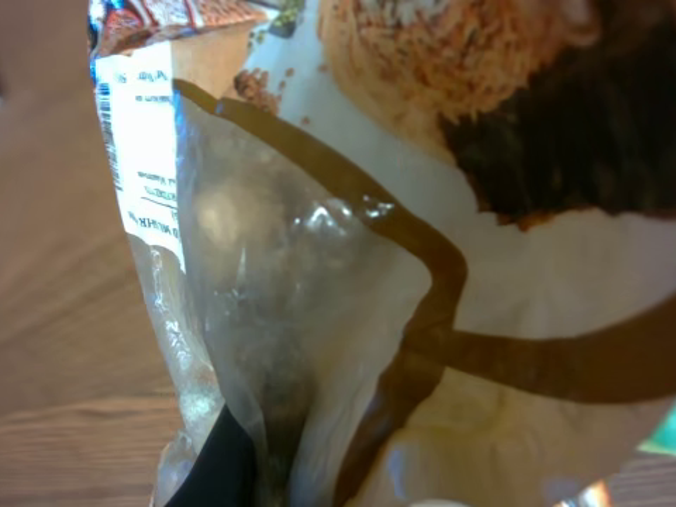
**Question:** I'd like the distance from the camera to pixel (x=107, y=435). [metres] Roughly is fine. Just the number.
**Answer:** 0.33

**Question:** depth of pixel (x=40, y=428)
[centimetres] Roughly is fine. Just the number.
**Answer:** 35

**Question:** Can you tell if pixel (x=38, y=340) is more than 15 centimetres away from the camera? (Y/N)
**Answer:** Y.

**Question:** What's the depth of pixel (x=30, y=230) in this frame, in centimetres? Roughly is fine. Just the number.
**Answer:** 31

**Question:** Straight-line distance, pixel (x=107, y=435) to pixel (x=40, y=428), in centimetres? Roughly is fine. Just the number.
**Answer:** 7

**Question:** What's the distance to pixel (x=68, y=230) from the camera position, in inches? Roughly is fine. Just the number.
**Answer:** 12

